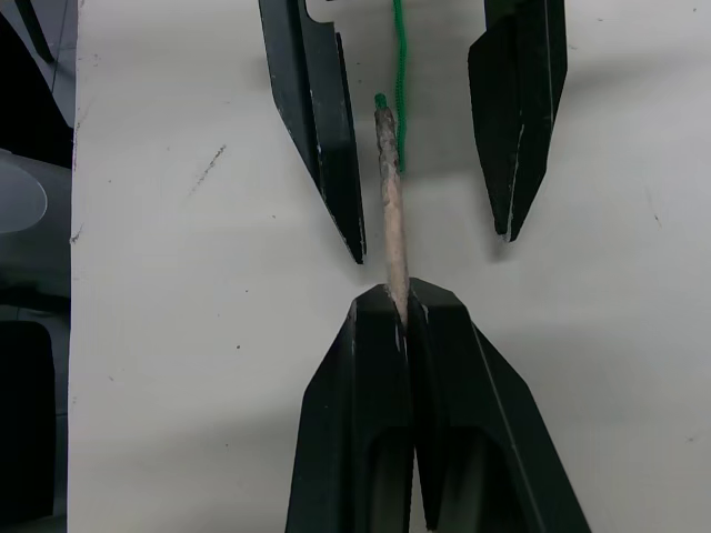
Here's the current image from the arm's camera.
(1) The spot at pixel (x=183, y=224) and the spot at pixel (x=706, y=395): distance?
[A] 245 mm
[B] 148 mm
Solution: B
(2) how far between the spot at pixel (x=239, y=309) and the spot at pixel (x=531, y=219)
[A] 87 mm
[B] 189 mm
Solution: A
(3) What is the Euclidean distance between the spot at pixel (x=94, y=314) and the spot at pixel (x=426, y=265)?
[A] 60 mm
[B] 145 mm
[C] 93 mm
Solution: C
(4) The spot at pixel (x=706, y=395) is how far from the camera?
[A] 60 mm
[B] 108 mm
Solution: B
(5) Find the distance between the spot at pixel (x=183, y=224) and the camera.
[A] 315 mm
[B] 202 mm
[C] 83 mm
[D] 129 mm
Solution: D
